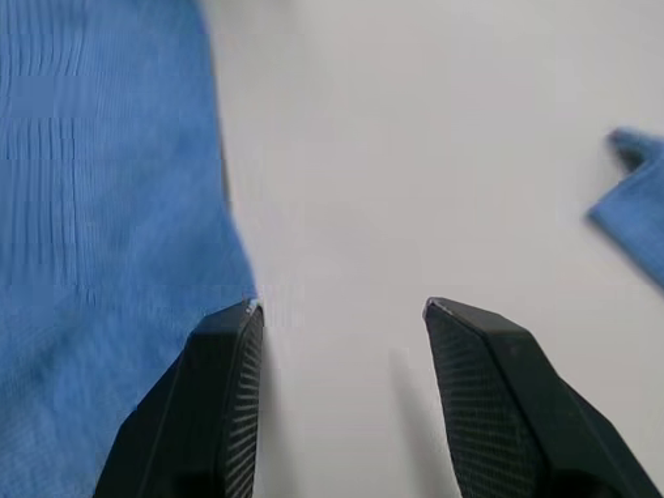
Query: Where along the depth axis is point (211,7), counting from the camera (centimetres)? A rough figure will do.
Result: It's roughly 20 cm from the lens.
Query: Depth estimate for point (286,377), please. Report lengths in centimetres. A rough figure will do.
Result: I'd say 13 cm.
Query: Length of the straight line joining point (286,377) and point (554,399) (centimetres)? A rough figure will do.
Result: approx 8 cm
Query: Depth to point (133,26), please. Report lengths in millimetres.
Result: 176 mm.
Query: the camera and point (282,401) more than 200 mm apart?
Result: no
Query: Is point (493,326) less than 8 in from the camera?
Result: yes
